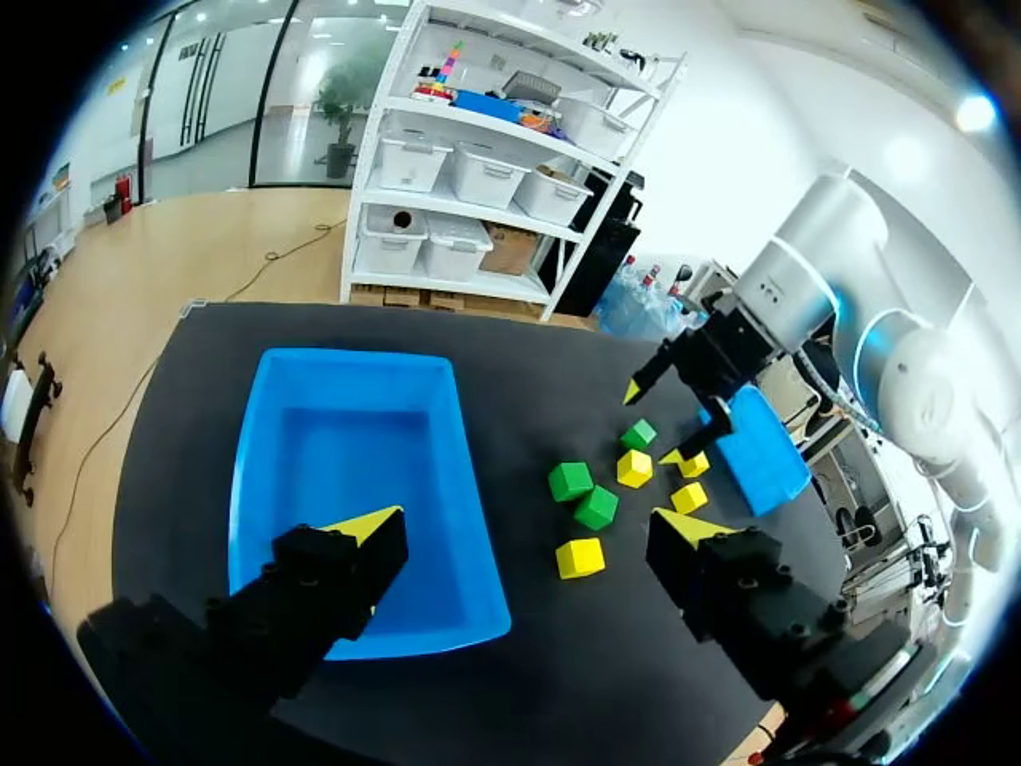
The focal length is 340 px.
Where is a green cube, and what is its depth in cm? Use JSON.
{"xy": [568, 479], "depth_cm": 31.2}
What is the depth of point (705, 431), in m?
0.33
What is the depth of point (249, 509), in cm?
15.4
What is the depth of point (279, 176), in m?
1.83
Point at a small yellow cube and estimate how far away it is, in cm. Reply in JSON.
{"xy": [689, 498], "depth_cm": 35.9}
